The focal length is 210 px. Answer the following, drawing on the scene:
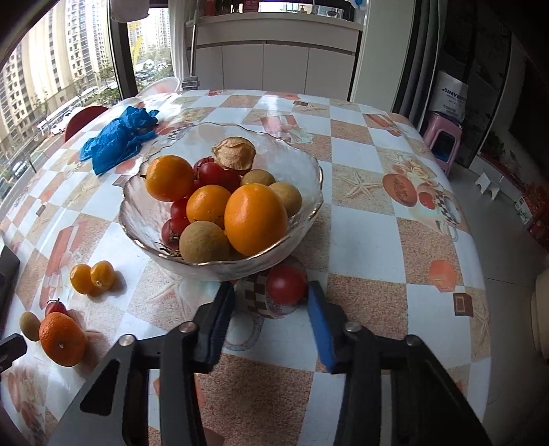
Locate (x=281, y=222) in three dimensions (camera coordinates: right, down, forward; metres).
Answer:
(0.006, -0.005, 0.096)

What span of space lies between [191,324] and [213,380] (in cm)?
4.5

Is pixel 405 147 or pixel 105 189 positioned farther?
pixel 405 147

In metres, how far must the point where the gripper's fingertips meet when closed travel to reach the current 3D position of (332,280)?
0.04

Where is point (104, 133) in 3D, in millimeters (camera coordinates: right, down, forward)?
(-234, -143, 205)

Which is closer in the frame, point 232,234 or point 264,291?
point 232,234

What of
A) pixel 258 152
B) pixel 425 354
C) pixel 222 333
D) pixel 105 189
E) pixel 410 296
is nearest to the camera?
pixel 425 354

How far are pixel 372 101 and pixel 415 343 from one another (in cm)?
136.6

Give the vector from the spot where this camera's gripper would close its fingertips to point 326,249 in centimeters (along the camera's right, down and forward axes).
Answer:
(4.0, -2.6, 1.7)

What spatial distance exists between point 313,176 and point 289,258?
0.183ft

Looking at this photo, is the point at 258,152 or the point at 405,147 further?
the point at 405,147

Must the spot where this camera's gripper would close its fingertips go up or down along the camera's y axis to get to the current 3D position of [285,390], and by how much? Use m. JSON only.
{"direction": "down", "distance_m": 0.048}

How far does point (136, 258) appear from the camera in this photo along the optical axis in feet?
0.44

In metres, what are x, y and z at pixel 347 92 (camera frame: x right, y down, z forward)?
(0.499, -0.915, 1.065)

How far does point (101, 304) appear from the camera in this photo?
111 millimetres

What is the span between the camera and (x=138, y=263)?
13.3 cm

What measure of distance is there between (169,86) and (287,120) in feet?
3.63

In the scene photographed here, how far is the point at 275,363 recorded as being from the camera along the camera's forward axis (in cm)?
10.1

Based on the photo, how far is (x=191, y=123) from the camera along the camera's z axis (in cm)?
26.6

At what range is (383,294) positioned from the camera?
4.86 inches

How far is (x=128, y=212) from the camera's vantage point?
0.10 meters

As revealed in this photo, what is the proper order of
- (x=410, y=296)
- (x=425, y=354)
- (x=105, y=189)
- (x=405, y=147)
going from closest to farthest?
(x=425, y=354)
(x=410, y=296)
(x=105, y=189)
(x=405, y=147)

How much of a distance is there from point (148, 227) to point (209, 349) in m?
0.09

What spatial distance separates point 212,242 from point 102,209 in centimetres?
15.8

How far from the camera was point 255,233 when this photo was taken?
0.308 ft

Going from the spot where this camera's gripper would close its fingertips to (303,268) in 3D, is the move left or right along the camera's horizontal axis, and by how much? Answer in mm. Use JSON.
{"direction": "right", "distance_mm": 21}

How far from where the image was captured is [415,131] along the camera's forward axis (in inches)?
11.49
